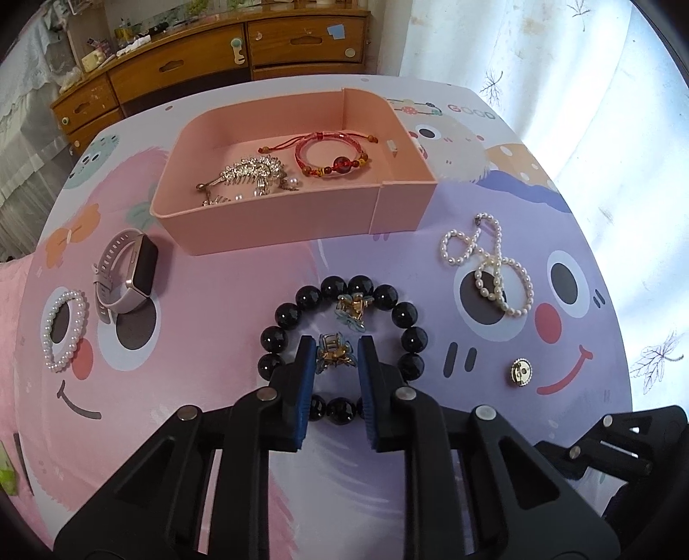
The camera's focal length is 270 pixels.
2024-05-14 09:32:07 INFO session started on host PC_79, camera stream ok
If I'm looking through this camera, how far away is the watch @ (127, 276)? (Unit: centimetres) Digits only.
13.5
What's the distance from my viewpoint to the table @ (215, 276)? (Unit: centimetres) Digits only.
16.5
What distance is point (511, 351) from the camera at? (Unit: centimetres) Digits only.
14.8
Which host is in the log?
PC_79
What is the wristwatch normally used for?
Telling the time
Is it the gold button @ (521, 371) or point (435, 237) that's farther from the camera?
point (435, 237)
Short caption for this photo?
Robot gripper over jewelry on a table
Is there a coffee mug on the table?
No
